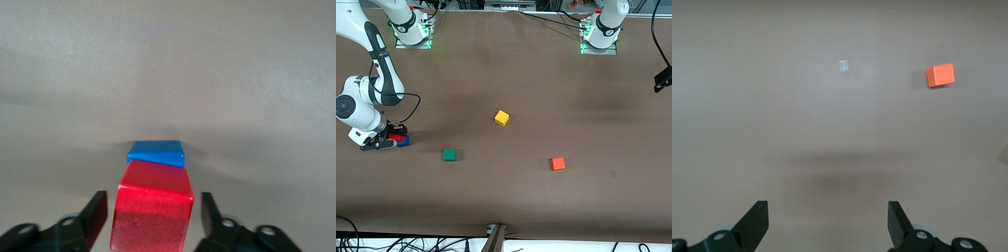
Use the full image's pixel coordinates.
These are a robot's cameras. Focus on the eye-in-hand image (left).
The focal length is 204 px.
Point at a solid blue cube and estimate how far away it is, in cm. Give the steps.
Position in the image: (156, 152)
Edge pixels: (129, 150), (184, 154)
Size in pixels = √((184 − 129)² + (154 − 150)²) = 55 px
Actual size ≈ 4.8 cm
Distance from the camera = focal length × actual size / size in pixels = 204 × 4.8 / 55 = 17.8 cm
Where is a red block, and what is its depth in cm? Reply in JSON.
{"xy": [152, 210], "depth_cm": 12.8}
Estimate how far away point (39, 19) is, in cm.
19.4
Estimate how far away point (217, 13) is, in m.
0.199
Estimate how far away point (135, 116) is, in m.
0.213
